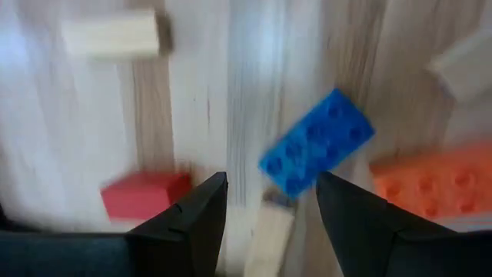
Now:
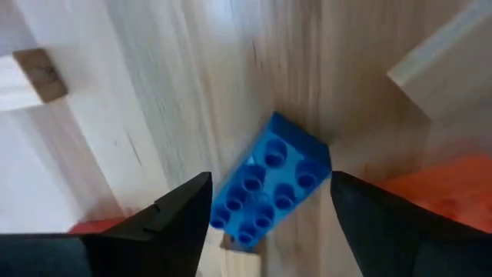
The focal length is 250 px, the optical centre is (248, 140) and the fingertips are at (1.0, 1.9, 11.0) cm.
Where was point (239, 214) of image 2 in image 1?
[291, 165]
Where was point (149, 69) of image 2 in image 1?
[245, 42]
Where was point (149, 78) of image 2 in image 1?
[242, 49]
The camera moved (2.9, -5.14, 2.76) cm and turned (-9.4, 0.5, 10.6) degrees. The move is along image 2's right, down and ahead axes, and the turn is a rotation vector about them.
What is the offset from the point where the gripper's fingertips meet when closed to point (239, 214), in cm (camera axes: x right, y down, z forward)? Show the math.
Match in image 1: (291, 165)
Lens distortion: small
Without the rotation = (291, 165) rotated by (9.4, -0.5, -10.6) degrees = (289, 116)
Shift in y = 116 - 214 = -98 px
Pixels from centre = 116 - 140 = -24 px
Depth = (focal length · move down - pixels from centre · move ahead) / shift = (250 · (-5.14) - (-24) · 2.76) / (-98) = (-1285 - (-66.24)) / (-98) = -1218.76 / (-98) = 12.4 cm
Right of the camera = (x - centre x) · depth / focal length = (239 - 248) · 12.4 / 250 = -0.4 cm
Down from the camera = (y - centre y) · depth / focal length = (214 - 140) · 12.4 / 250 = 3.7 cm
Offset = (right, down, depth) - fingertips = (-0.4, 3.7, 12.4) - (1.0, 1.9, 11.0) = (-1.4, 1.8, 1.4) cm
Between the fingers? no
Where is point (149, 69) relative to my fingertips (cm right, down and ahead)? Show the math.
Match in image 1: (245, 42)
Lens distortion: small
Without the rotation = (245, 42) rotated by (9.4, -0.5, -10.6) degrees = (219, -6)
Shift in y = -6 - 69 = -75 px
Pixels from centre = -6 - 140 = -146 px
Depth = (focal length · move down - pixels from centre · move ahead) / shift = (250 · (-5.14) - (-146) · 2.76) / (-75) = (-1285 - (-402.96)) / (-75) = -882.04 / (-75) = 11.8 cm
Right of the camera = (x - centre x) · depth / focal length = (149 - 248) · 11.8 / 250 = -4.7 cm
Down from the camera = (y - centre y) · depth / focal length = (69 - 140) · 11.8 / 250 = -3.4 cm
Offset = (right, down, depth) - fingertips = (-4.7, -3.4, 11.8) - (1.0, 1.9, 11.0) = (-5.7, -5.3, 0.8) cm
Between the fingers? no
